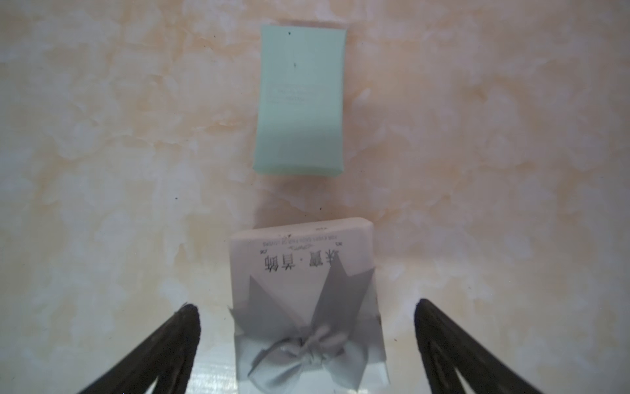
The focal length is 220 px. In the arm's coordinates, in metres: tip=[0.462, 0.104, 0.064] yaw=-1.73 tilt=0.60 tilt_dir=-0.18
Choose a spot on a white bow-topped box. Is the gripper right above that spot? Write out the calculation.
White bow-topped box: pixel (299, 252)
Spot straight below the gripper: (308, 306)
Gap right in the image ≈ -0.005 m
Gap up in the image ≈ 0.023 m
Image right, in the arm's axes = (cos(yaw), sin(yaw)) = (cos(-1.73), sin(-1.73)) = (-0.159, -0.987)
Image up, in the arm's axes = (-sin(yaw), cos(yaw)) = (0.987, -0.159)
Move = gap right × image right + gap up × image up = -0.005 × (-0.159, -0.987) + 0.023 × (0.987, -0.159) = (0.023, 0.001) m
New position = tip + move = (0.462, 0.104) + (0.023, 0.001) = (0.485, 0.105) m
Distance to move = √(0.023² + 0.001²) = 0.023 m
Lined up (within 0.02 m)? 0.023 ≥ 0.02, so no
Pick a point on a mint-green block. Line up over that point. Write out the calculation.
Mint-green block: pixel (299, 102)
Spot straight below the gripper: (308, 306)
Gap right in the image ≈ -0.006 m
Gap up in the image ≈ 0.098 m
Image right, in the arm's axes = (cos(yaw), sin(yaw)) = (cos(-1.73), sin(-1.73)) = (-0.159, -0.987)
Image up, in the arm's axes = (-sin(yaw), cos(yaw)) = (0.987, -0.159)
Move = gap right × image right + gap up × image up = -0.006 × (-0.159, -0.987) + 0.098 × (0.987, -0.159) = (0.098, -0.010) m
New position = tip + move = (0.462, 0.104) + (0.098, -0.010) = (0.560, 0.094) m
Distance to move = √(0.098² + (-0.010)²) = 0.099 m
Lined up already (within 0.02 m)? 0.099 ≥ 0.02, so no
